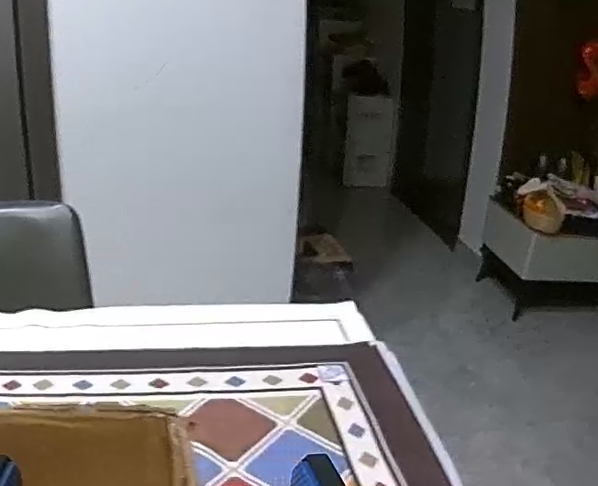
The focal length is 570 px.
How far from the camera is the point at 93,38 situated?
1.164 m

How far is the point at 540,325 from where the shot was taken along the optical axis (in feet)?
7.257

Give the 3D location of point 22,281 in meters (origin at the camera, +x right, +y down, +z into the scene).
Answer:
(-0.327, 0.042, 0.617)

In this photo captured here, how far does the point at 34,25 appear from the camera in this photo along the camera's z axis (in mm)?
1118

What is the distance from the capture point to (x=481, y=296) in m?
2.392

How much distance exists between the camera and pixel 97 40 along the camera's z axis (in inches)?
45.97

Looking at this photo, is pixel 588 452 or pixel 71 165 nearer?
pixel 71 165

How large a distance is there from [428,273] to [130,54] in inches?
68.75

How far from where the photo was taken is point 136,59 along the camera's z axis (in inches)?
47.57

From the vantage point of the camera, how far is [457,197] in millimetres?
2797

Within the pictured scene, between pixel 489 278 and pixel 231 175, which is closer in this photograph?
pixel 231 175

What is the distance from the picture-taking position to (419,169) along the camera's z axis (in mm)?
3284

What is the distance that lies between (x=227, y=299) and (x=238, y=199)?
279 millimetres

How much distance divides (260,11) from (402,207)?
2.280 m

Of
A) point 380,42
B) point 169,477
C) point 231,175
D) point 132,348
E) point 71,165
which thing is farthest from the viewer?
point 380,42

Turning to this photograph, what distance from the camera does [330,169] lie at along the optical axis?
3.687 m

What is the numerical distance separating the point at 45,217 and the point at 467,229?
2353 millimetres

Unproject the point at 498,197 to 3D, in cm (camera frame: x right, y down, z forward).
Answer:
(87.6, -21.0, 236.1)

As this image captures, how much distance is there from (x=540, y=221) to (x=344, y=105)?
5.713ft

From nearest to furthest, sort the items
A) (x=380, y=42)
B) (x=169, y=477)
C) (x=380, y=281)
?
(x=169, y=477) → (x=380, y=281) → (x=380, y=42)

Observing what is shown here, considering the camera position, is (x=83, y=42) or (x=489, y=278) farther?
(x=489, y=278)

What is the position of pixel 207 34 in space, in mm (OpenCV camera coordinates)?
(-187, -480, 1225)

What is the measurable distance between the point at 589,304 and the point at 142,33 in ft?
7.423
